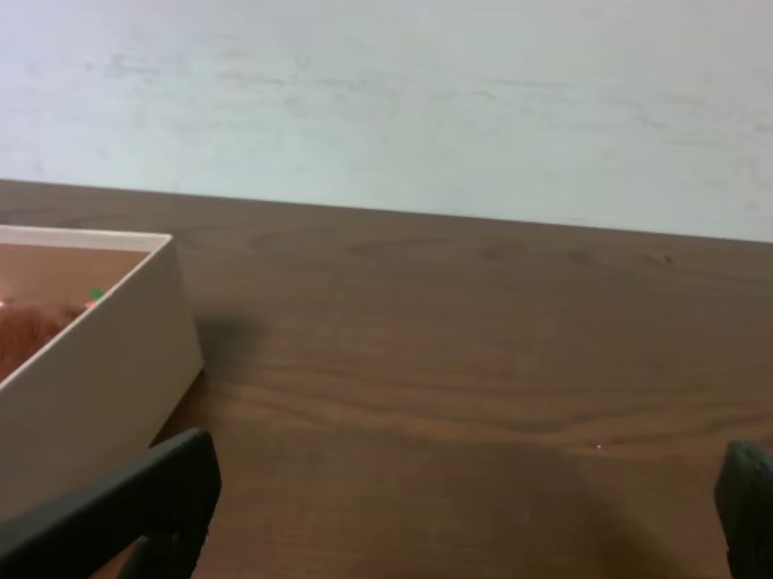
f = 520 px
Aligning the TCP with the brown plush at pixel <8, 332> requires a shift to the left.
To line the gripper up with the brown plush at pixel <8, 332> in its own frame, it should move 216 mm left and 50 mm down.
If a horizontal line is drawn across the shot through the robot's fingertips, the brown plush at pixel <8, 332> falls above it.
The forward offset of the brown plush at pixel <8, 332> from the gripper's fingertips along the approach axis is 140 mm.
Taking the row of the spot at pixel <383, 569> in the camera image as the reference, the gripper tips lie above it.
